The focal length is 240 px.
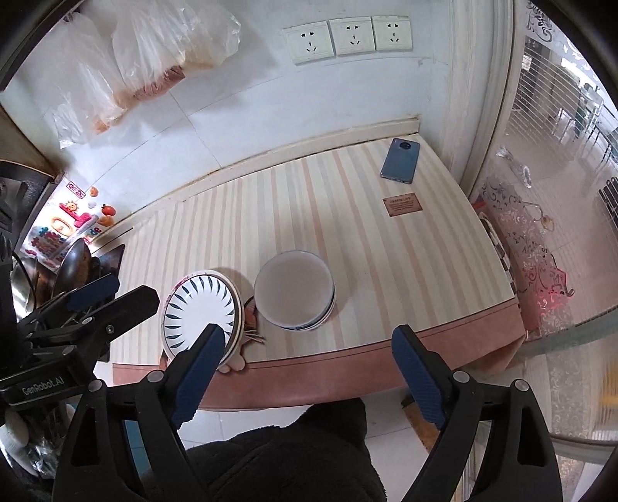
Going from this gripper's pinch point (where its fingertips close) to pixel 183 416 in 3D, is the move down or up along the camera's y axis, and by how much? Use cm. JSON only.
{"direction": "down", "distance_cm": 1.7}

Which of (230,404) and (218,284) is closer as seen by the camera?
(230,404)

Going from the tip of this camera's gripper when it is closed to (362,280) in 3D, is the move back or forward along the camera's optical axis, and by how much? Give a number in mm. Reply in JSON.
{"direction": "forward", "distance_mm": 276}

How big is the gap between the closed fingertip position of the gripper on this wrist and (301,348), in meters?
0.272

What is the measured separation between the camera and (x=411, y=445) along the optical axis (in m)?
0.790

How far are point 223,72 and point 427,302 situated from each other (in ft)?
1.911

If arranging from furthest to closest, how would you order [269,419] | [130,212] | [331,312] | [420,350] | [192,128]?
[269,419], [130,212], [192,128], [331,312], [420,350]

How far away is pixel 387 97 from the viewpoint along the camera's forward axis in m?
0.445

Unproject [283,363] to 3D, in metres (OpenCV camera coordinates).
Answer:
(-0.041, 0.170, 0.374)

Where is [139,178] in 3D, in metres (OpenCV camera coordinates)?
(-0.477, -0.239, 0.520)

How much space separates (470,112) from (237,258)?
597 mm

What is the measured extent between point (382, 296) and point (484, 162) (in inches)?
16.65

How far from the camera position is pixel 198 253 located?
523 millimetres

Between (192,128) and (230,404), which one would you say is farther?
(192,128)

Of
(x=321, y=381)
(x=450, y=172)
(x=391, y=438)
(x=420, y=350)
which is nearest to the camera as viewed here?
(x=420, y=350)

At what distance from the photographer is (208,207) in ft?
1.916

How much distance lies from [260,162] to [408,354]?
0.590 metres

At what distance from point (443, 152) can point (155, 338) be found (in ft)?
2.775

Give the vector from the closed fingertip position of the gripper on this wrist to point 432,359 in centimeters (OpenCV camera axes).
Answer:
(4.8, 0.2, -5.0)

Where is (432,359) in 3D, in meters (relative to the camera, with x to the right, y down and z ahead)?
(0.049, 0.038, 0.079)

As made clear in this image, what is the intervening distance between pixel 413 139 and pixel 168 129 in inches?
24.07

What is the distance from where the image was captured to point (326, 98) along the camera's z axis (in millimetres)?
443

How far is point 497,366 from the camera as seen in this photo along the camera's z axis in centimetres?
40.6

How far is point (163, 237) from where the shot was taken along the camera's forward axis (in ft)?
1.924

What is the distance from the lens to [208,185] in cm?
60.4

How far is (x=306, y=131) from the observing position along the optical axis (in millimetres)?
524
